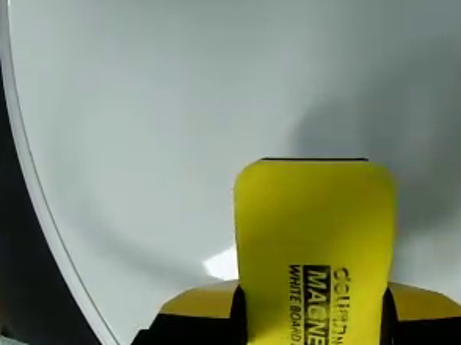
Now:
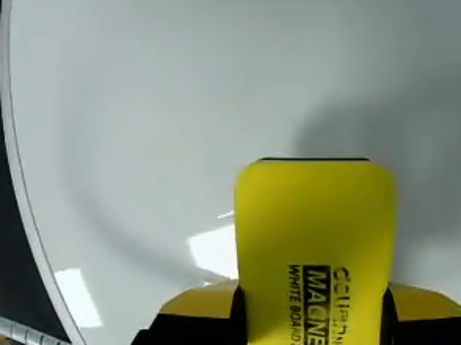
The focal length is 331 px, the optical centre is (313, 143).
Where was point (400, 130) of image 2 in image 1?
[402, 96]
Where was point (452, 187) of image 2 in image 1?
[458, 140]
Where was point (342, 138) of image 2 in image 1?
[350, 111]
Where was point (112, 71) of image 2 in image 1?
[116, 85]
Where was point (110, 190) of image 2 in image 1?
[129, 202]
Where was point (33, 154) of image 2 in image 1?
[43, 182]
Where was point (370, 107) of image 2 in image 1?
[371, 78]
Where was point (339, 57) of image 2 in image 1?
[334, 38]
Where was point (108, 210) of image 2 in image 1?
[129, 223]
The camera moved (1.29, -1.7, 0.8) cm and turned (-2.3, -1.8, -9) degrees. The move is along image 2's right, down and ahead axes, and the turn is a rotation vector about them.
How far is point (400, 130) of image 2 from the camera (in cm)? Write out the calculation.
Same point in image 1: (402, 96)
Lens distortion: small
With the camera's turn undone = (402, 96) rotated by (2.3, 1.8, 9) degrees = (421, 97)
Parallax in y = 97 - 130 = -33 px
Pixels from centre = 97 - 143 = -46 px
Depth = (focal length × move down - pixels from centre × move ahead) / parallax = (331 × (-1.7) - (-46) × 0.8) / (-33) = (-562.7 - (-36.8)) / (-33) = -525.9 / (-33) = 15.9 cm
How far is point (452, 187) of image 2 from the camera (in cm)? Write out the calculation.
Same point in image 1: (458, 140)
Lens distortion: too large to triangulate
Estimated depth ≈ 15.0 cm
